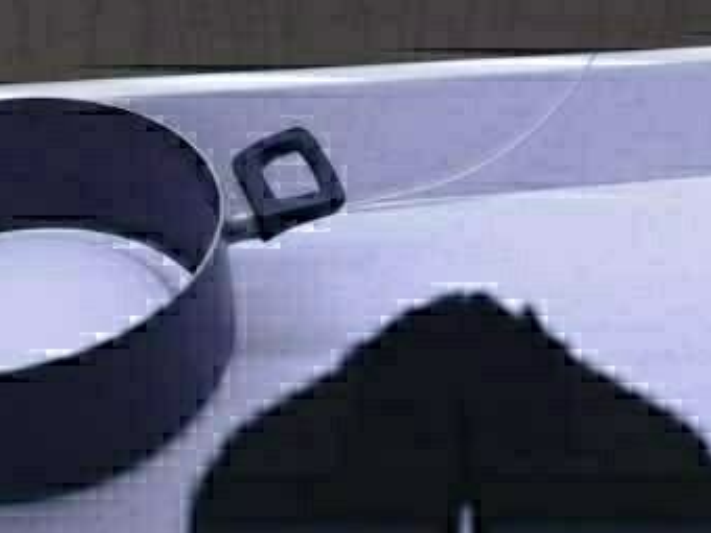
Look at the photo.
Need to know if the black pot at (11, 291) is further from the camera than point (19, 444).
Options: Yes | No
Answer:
Yes
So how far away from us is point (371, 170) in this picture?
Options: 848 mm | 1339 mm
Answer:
848 mm
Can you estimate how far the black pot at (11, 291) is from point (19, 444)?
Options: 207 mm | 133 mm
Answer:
133 mm
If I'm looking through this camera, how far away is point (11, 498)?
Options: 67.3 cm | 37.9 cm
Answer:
67.3 cm
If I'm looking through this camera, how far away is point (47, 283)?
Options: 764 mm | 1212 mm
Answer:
764 mm
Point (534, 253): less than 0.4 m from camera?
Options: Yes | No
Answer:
No
